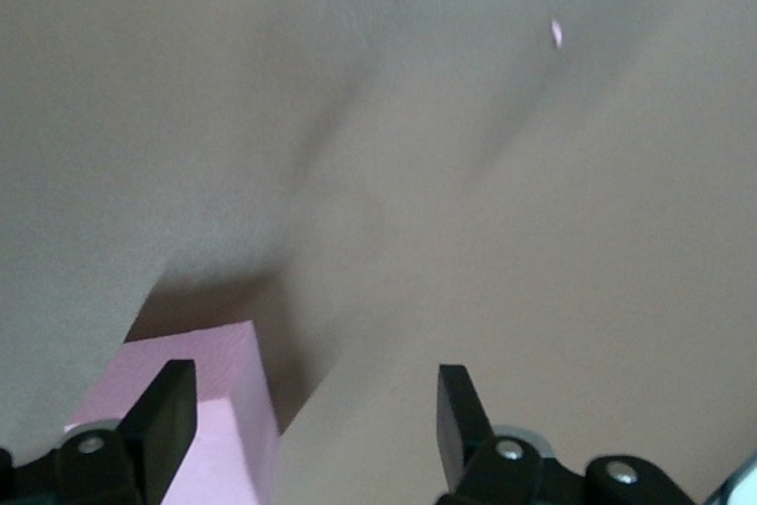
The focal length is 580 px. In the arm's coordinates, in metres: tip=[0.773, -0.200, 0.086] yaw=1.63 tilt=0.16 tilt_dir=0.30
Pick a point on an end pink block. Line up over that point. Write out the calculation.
End pink block: at (218, 496)
Going straight down, the gripper lands at: (321, 281)
Offset right in the picture ~ -0.039 m
Offset up in the picture ~ -0.059 m
Picture right, in the arm's axes = (cos(yaw), sin(yaw)) = (cos(1.63), sin(1.63)) = (-0.059, 0.998)
Picture up, in the arm's axes = (-sin(yaw), cos(yaw)) = (-0.998, -0.059)
Move = offset right * picture right + offset up * picture up = -0.039 * (-0.059, 0.998) + (-0.059) * (-0.998, -0.059) = (0.061, -0.035) m
Target = tip + move = (0.773, -0.200) + (0.061, -0.035) = (0.834, -0.235) m
Length of the move = sqrt(0.061**2 + (-0.035)**2) = 0.070 m
Lined up already (within 0.02 m)? 0.070 >= 0.02, so no
